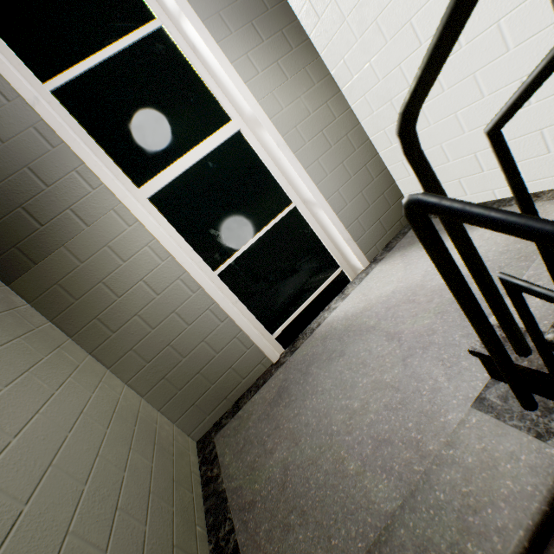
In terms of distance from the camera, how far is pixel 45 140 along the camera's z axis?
1.81 m

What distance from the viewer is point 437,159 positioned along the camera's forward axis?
232cm

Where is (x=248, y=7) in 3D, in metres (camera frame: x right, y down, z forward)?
(-0.22, -2.15, 2.21)

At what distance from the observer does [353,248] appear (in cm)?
266

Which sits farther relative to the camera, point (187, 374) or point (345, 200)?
point (345, 200)

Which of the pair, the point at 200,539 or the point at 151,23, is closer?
the point at 200,539

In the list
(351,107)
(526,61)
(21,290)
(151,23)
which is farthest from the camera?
(351,107)

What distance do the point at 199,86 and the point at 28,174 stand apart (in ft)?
4.67

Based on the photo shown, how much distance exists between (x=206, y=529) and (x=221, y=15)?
348 cm

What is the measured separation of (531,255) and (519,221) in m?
1.34

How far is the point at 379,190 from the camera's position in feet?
9.04

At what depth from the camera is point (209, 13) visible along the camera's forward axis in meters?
2.11

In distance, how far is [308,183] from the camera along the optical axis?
246 cm

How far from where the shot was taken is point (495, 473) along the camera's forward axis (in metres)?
0.95

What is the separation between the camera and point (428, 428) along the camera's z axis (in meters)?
1.20

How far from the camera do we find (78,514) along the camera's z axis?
1.02m

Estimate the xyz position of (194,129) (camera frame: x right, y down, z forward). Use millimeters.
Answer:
(-687, -1226, 2301)

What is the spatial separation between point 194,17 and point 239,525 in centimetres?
329

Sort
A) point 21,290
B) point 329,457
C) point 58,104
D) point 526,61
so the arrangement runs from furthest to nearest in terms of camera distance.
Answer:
point 58,104 → point 21,290 → point 526,61 → point 329,457

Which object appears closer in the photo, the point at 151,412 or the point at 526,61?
the point at 526,61

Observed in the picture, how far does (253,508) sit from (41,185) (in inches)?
91.9

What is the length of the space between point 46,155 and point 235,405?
89.2 inches

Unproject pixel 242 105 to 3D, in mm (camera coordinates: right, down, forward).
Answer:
(-281, -1414, 2279)
